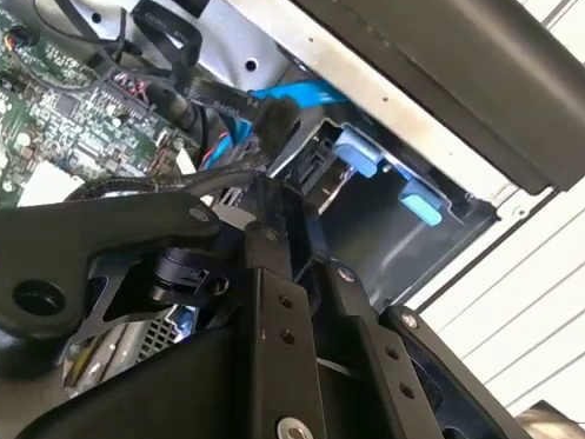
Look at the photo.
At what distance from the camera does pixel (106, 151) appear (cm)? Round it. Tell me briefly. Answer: The range from the camera to pixel (106, 151) is 30 centimeters.
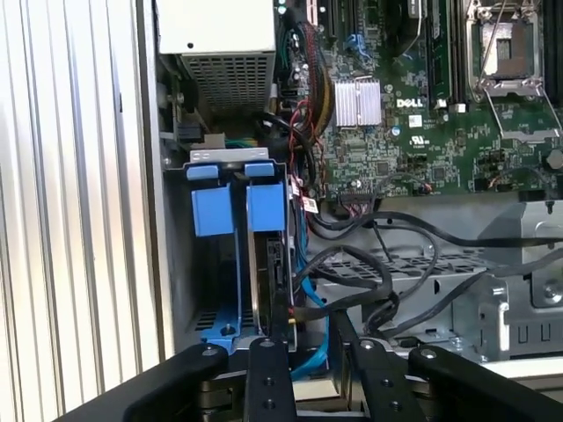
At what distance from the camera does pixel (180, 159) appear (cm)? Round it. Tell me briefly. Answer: The range from the camera to pixel (180, 159) is 21 centimeters.
